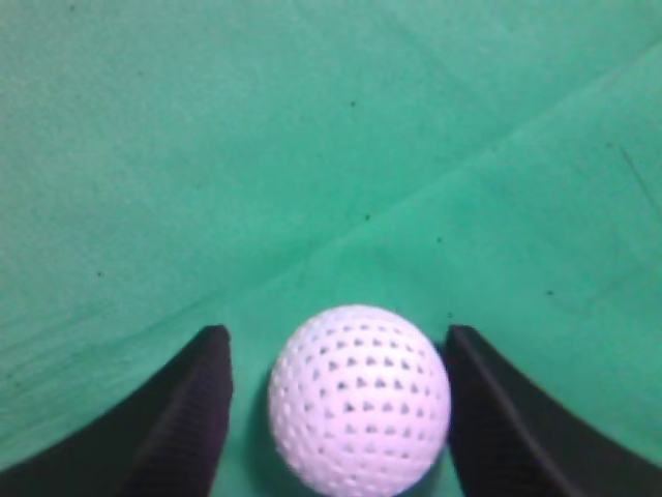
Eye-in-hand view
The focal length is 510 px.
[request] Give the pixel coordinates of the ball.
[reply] <361, 398>
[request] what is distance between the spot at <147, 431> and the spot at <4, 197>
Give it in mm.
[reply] Approx. 92 mm.
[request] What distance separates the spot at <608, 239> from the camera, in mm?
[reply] Approx. 139 mm.
